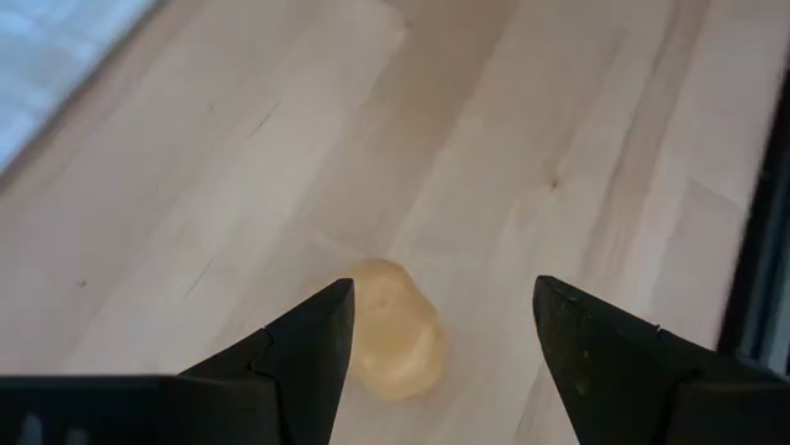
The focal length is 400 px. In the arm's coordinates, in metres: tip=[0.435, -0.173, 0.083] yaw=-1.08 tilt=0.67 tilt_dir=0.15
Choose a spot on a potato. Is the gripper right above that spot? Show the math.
Potato: at (394, 328)
Going straight down, the gripper lands at: (395, 309)
Offset right in the picture ≈ 0.000 m
Offset up in the picture ≈ -0.007 m
Picture right, in the arm's axes = (cos(yaw), sin(yaw)) = (cos(-1.08), sin(-1.08)) = (0.471, -0.882)
Picture up, in the arm's axes = (-sin(yaw), cos(yaw)) = (0.882, 0.471)
Move = offset right × picture right + offset up × picture up = 0.000 × (0.471, -0.882) + (-0.007) × (0.882, 0.471) = (-0.006, -0.003) m
Target = tip + move = (0.435, -0.173) + (-0.006, -0.003) = (0.429, -0.176) m
Distance to move = √((-0.006)² + (-0.003)²) = 0.007 m
Lined up (within 0.02 m)? 0.007 < 0.02, so yes
